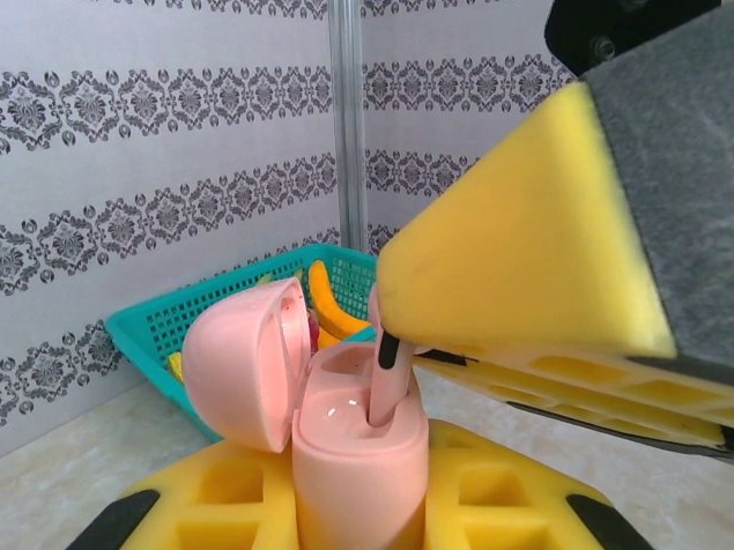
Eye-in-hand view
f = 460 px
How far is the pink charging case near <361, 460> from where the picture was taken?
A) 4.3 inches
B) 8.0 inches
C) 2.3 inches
C)
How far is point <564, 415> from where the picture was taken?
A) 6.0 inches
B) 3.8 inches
B)
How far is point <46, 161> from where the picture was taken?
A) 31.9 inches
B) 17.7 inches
B)
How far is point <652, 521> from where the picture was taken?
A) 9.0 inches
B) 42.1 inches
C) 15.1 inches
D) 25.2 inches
C)
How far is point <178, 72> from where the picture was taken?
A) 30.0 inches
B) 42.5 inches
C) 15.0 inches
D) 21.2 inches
D)
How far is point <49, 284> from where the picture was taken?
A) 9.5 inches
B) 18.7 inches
B)
